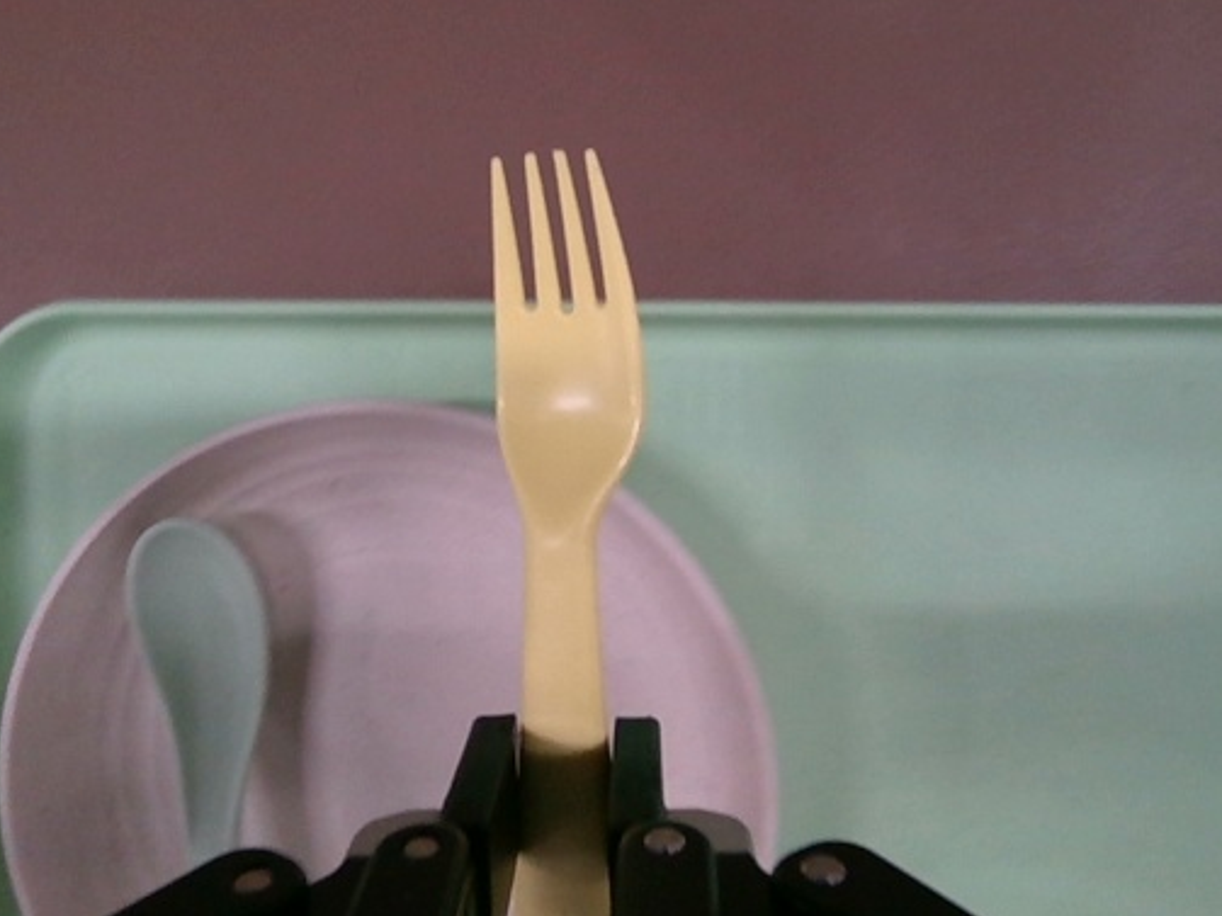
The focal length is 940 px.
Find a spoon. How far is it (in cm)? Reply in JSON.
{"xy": [193, 591], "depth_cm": 24.3}
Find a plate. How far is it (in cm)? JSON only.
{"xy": [370, 511], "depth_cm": 25.4}
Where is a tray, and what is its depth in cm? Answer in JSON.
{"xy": [1050, 564], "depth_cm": 24.8}
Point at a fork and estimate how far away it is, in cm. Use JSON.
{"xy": [569, 348], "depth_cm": 16.3}
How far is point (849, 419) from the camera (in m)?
0.250
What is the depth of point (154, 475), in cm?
23.7
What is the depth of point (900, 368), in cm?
24.9
